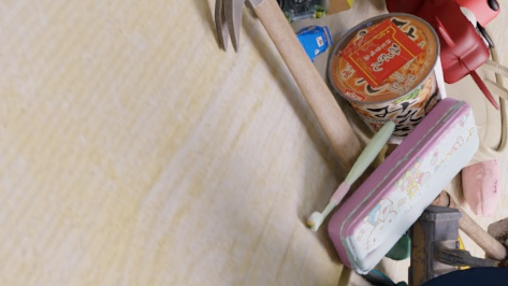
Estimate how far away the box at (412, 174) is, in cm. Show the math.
Opposite edges: (471, 108), (338, 257)
True span ≈ 20.6 cm
Span in the image = √((471 - 338)² + (257 - 108)²) = 200 px
Focal length ≈ 990 px
Depth = focal length × true span / span in the image = 990 × 20.6 / 200 = 102.0 cm
